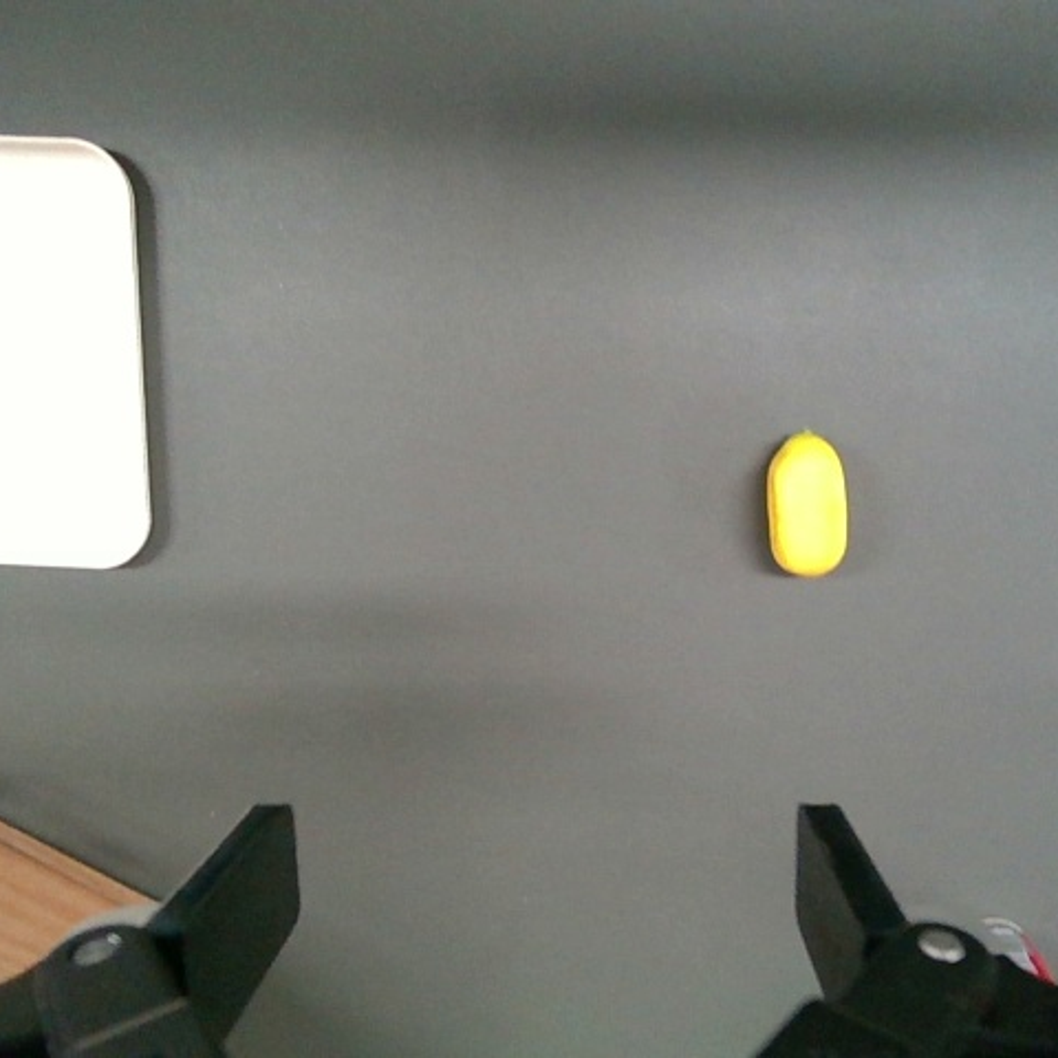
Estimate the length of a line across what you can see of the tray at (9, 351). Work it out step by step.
Actual size ≈ 26.9 cm
Opposite edges: (14, 137), (14, 565)
Apparent size = 565 − 137 = 428 px
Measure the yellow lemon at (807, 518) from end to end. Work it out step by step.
Actual size ≈ 8.6 cm
Opposite edges: (802, 430), (811, 578)
Apparent size = √((811 − 802)² + (578 − 430)²) = 148 px
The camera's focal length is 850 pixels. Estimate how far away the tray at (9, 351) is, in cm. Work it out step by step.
Distance from the camera = focal length × actual size ÷ apparent size = 850 × 26.9 ÷ 428 = 53.4 cm
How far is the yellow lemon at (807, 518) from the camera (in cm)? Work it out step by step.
Distance from the camera = focal length × actual size ÷ apparent size = 850 × 8.6 ÷ 148 = 49.4 cm
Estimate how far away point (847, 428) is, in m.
0.521
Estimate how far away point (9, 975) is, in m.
0.556
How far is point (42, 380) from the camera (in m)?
0.539
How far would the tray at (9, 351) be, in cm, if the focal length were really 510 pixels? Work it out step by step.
Distance from the camera = focal length × actual size ÷ apparent size = 510 × 26.9 ÷ 428 = 32.1 cm
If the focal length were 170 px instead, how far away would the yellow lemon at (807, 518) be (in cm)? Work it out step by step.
Distance from the camera = focal length × actual size ÷ apparent size = 170 × 8.6 ÷ 148 = 9.9 cm
